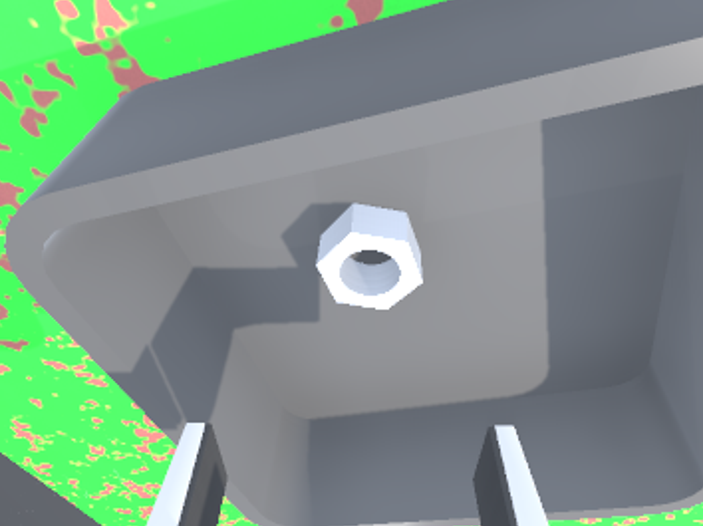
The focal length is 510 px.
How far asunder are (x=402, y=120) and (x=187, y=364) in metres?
0.102

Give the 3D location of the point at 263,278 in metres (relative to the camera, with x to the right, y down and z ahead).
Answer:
(-0.028, 0.005, 0.162)

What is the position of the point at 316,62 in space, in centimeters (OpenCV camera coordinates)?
(-0.7, -4.0, 10.4)

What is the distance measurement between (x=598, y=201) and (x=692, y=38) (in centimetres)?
7.3

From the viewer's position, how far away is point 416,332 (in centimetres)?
17.5

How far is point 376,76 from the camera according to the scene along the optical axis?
9.0 centimetres

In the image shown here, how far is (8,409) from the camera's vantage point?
22.6 cm

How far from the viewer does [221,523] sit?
295mm

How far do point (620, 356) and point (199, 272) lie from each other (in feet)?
0.479

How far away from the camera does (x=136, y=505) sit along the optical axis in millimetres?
285

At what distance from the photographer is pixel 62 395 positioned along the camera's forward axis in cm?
21.7

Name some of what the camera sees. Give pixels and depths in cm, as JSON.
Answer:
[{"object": "nut", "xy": [370, 276], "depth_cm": 15.2}, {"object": "tray", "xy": [527, 239], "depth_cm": 14.7}]

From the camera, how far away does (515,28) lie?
89 millimetres

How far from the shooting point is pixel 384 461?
191 millimetres
